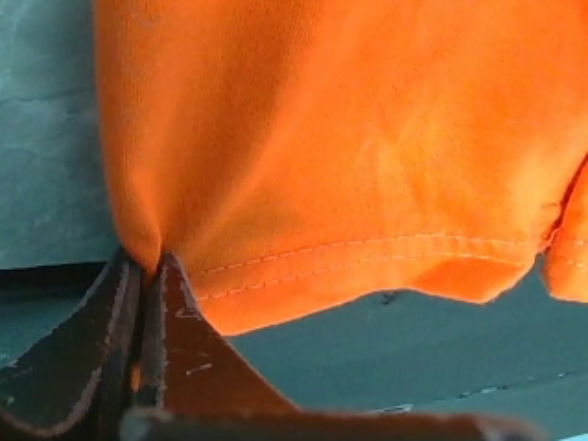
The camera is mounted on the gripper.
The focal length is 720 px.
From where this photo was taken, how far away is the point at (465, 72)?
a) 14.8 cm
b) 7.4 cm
a
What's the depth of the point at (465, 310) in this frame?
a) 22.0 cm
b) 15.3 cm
a
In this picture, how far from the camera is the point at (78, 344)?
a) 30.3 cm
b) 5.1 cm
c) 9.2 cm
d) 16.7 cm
c
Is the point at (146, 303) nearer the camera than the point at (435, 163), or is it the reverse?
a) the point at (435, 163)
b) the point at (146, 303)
b
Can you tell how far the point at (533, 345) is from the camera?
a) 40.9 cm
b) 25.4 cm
b
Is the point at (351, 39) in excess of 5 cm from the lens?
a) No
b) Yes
b
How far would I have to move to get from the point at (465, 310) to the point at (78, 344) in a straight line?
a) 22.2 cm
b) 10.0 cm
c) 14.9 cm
c
